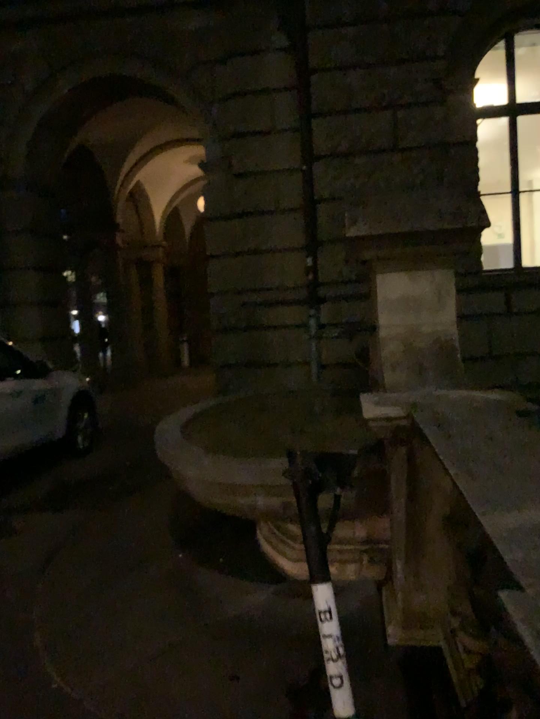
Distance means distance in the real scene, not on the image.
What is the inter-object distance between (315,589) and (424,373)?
194cm

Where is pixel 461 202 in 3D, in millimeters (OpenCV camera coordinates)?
(1047, -814, 3285)

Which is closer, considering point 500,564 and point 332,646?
point 332,646

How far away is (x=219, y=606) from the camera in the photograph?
308 cm

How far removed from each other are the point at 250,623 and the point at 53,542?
6.06 feet

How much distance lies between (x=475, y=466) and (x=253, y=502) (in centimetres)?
142

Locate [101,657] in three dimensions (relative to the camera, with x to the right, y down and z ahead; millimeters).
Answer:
(-741, 1354, 2670)

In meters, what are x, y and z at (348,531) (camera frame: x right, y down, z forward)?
(0.43, 0.97, 3.28)

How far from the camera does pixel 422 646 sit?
2.44 m

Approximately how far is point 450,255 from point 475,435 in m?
1.54

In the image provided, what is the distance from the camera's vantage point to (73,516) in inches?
182

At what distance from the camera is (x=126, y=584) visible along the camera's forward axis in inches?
134

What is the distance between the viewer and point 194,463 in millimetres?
3072

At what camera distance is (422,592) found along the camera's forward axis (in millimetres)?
2438

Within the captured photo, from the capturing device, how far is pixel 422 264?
3.20 metres

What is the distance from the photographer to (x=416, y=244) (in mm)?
3176

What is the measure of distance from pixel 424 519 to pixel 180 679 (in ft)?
3.93

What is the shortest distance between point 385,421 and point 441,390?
321mm

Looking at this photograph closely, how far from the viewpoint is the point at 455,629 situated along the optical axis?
2.25 meters
